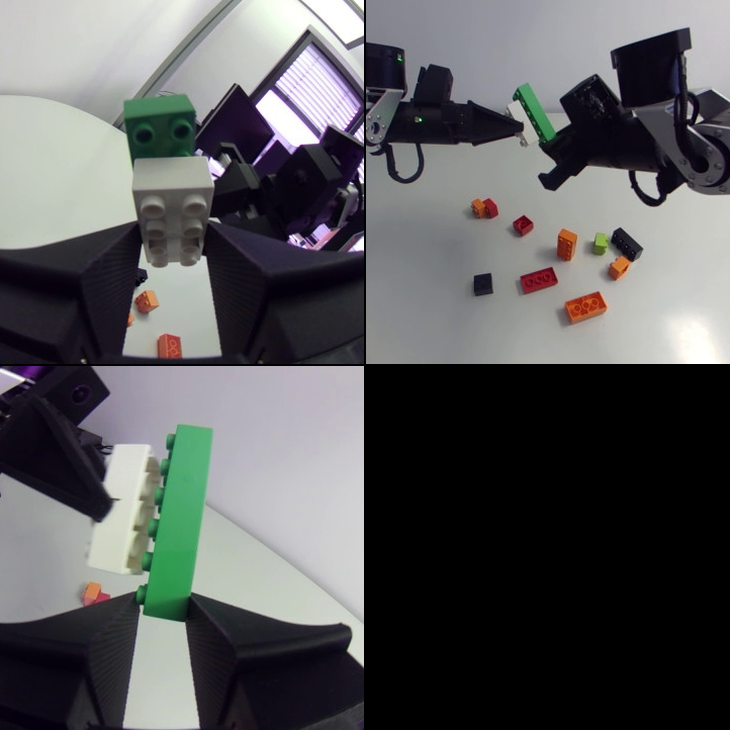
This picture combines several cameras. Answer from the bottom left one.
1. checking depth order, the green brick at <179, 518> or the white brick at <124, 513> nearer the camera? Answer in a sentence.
For the green brick at <179, 518> versus the white brick at <124, 513>, closer to the camera is the white brick.
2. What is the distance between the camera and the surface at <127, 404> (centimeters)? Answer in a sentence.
Along the camera's viewing axis, the surface at <127, 404> is 77.0 cm out.
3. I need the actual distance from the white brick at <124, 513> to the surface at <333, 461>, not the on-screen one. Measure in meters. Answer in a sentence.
A straight line from the white brick at <124, 513> to the surface at <333, 461> would be 0.544 m long.
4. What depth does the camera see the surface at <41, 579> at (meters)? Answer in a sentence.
From where the picture was taken, the surface at <41, 579> is about 0.344 m away.
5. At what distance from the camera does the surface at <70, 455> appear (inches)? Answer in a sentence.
Along the camera's viewing axis, the surface at <70, 455> is 3.5 in out.
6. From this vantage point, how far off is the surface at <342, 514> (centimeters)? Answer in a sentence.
The distance from the camera to the surface at <342, 514> is 46.7 cm.
